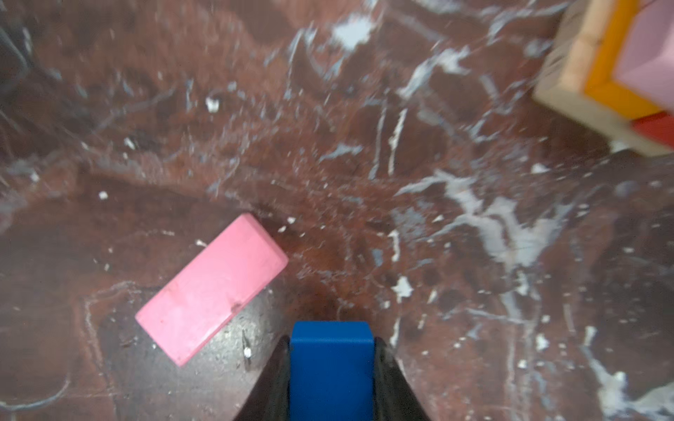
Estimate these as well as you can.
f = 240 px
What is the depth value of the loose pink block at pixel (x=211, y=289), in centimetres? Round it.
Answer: 10 centimetres
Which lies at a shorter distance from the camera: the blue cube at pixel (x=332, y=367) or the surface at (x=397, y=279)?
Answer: the blue cube at pixel (x=332, y=367)
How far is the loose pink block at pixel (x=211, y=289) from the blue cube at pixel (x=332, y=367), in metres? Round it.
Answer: 0.06 metres
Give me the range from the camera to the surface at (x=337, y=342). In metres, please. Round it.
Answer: 0.08 metres
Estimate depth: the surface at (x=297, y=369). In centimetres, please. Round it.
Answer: 8 centimetres
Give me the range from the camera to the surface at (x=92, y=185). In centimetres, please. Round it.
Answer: 11 centimetres
